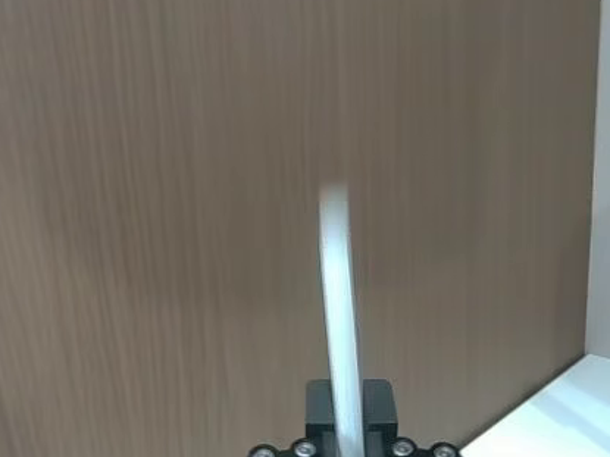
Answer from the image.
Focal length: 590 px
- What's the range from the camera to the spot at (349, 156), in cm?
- 34.3 centimeters.
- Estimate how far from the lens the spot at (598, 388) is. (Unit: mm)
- 560 millimeters.
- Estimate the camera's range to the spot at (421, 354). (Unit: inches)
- 16.4 inches.
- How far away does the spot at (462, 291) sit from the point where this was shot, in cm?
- 45.0 centimeters.
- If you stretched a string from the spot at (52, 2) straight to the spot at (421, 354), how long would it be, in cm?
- 31.5 centimeters.
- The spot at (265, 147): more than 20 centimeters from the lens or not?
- Yes.
